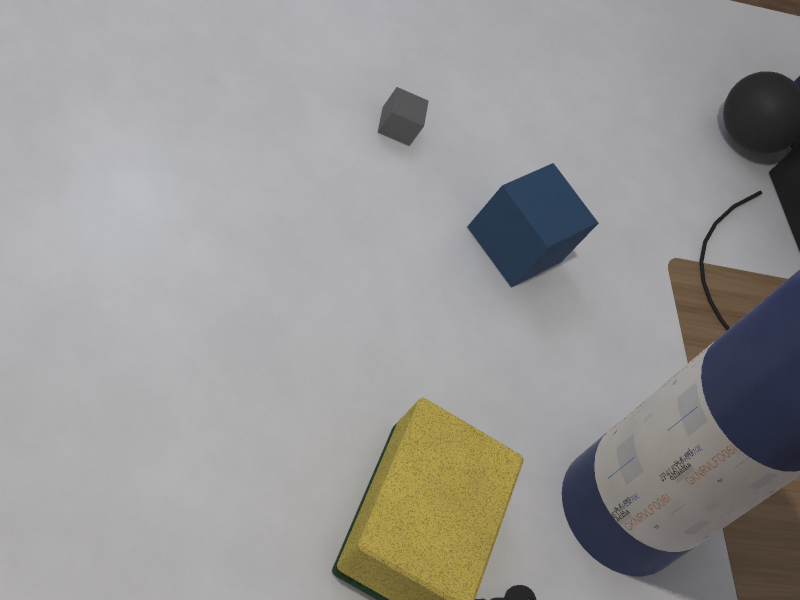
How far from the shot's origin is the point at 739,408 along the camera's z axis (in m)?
0.86

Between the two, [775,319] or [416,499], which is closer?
[775,319]

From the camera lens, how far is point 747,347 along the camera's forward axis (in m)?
0.86

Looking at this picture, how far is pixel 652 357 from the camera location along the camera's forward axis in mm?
1103

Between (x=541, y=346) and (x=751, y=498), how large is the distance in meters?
0.20

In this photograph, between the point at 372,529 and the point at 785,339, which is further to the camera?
the point at 372,529

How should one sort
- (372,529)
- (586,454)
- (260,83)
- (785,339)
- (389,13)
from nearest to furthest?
(785,339)
(372,529)
(586,454)
(260,83)
(389,13)

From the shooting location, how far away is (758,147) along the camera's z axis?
123.0 centimetres

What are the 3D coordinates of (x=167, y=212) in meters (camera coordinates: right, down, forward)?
(-0.143, -0.054, 0.989)

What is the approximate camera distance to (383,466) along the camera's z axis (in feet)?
3.07

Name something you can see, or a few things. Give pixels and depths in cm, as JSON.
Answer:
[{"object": "block", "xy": [403, 116], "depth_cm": 108.4}]

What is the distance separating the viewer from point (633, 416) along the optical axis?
957 millimetres

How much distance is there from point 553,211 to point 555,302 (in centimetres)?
6.8

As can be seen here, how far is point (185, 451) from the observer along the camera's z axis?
2.981ft

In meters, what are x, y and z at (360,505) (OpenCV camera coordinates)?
(-0.023, 0.119, 0.936)

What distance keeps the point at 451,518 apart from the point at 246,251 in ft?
0.71

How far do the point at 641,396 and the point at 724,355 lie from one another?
0.21 meters

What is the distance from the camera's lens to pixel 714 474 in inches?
35.35
